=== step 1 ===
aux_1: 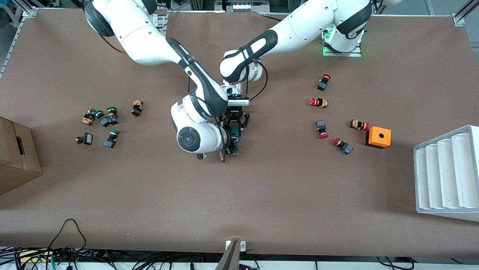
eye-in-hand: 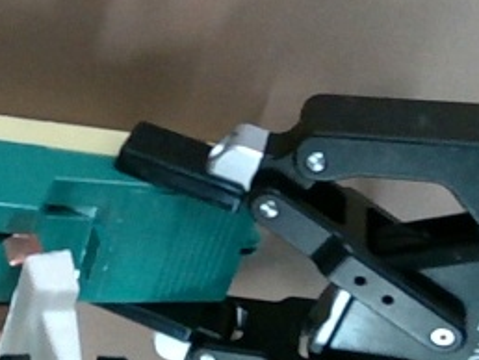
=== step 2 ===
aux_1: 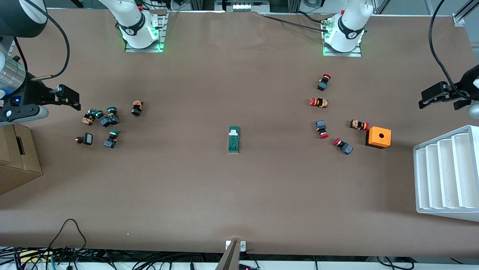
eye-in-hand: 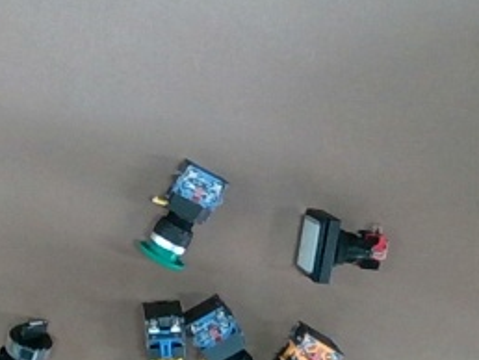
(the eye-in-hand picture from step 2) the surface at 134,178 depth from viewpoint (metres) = 0.537
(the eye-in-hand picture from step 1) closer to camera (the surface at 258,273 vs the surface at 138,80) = surface at 138,80
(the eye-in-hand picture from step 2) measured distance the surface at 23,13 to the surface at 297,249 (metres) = 0.273
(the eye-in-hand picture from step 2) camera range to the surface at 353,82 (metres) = 0.553
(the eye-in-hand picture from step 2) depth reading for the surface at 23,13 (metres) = 0.501
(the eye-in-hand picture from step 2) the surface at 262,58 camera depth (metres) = 0.538
